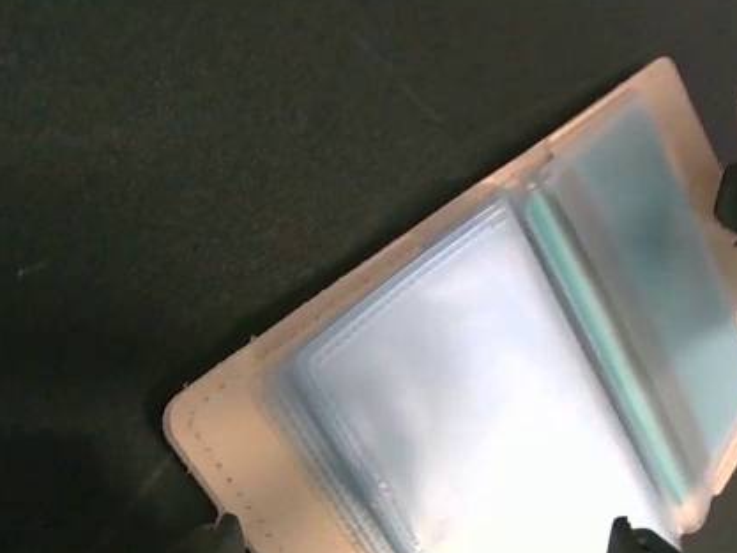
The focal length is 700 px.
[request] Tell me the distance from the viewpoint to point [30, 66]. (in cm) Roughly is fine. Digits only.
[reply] 11
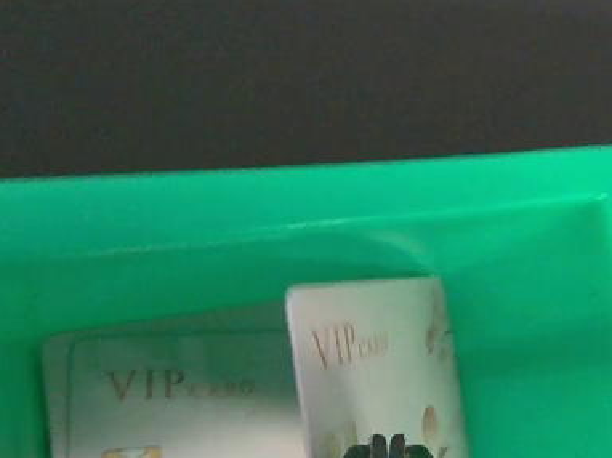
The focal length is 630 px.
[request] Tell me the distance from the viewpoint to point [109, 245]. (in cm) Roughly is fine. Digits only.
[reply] 9
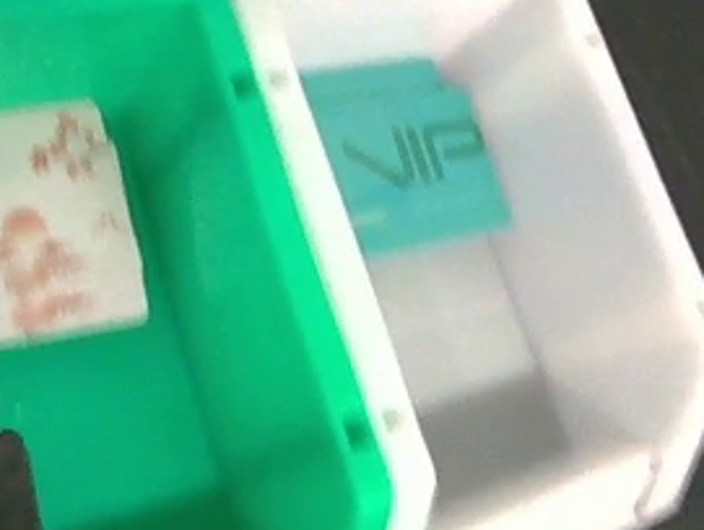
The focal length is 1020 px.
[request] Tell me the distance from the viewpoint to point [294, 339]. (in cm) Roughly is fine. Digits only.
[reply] 25
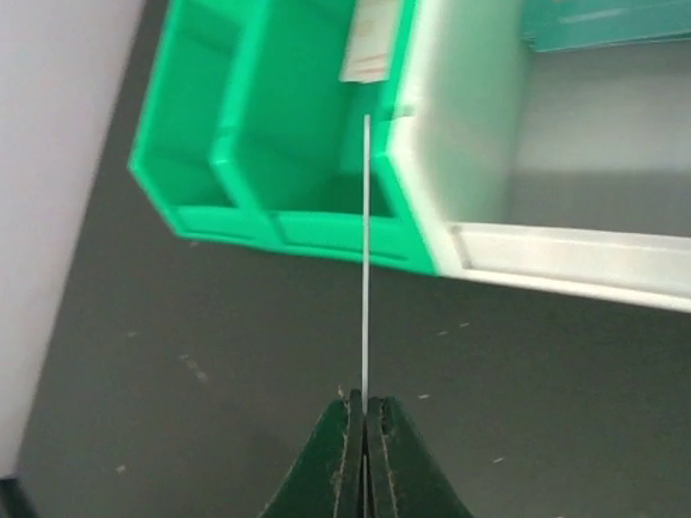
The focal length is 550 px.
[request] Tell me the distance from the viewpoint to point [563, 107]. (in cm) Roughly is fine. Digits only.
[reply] 24
